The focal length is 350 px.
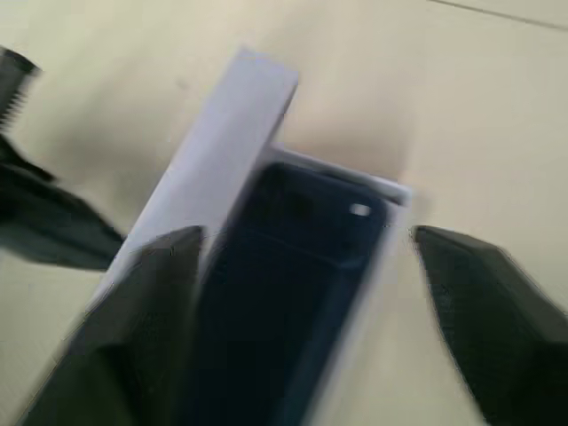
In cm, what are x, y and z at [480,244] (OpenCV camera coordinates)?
(4.6, 0.7, 7.9)

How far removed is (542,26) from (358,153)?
13.4 cm

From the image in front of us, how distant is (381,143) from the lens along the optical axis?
203mm

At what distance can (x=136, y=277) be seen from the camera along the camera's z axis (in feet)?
0.225

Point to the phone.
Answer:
[284,283]

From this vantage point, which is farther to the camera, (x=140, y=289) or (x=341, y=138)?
(x=341, y=138)

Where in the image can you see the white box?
[225, 120]

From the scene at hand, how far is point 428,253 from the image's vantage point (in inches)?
3.68

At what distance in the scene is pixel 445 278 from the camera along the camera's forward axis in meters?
0.084

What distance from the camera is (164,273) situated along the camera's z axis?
7.2cm

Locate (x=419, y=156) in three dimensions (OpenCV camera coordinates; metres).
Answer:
(0.078, -0.031, 0.195)

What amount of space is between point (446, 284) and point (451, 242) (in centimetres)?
1.0

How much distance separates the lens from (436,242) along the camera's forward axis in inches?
3.51

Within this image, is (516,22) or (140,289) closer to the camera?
(140,289)

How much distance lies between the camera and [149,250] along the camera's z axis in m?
0.078

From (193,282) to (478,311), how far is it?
67 mm

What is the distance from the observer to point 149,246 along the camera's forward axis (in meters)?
0.081

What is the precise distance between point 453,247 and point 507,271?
0.012 meters
